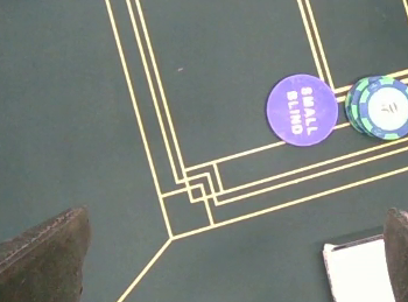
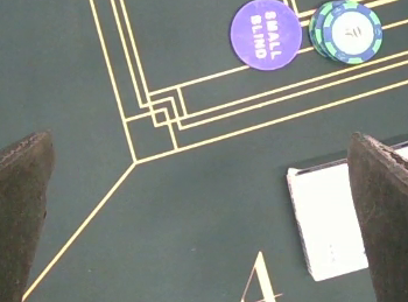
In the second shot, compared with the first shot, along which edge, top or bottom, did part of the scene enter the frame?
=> Bottom
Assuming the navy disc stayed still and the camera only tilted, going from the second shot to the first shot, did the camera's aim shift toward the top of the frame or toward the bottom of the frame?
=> Toward the top of the frame
